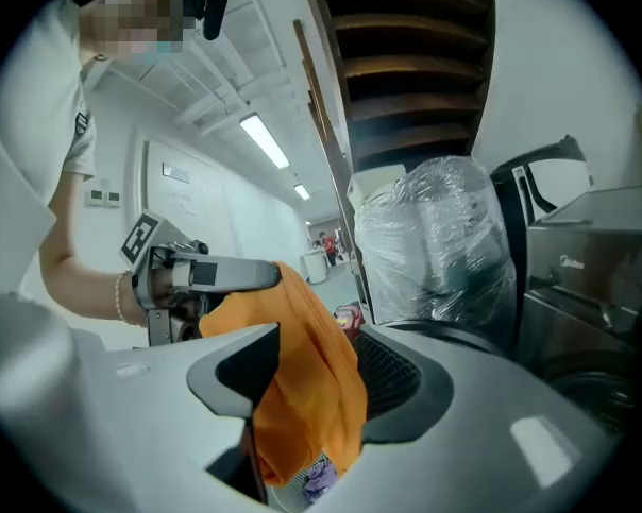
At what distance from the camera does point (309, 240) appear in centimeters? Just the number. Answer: 457.8
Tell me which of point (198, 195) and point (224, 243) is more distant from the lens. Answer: point (224, 243)
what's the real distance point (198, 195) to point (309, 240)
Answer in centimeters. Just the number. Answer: 350.9
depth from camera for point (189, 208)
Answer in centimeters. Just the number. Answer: 104.7
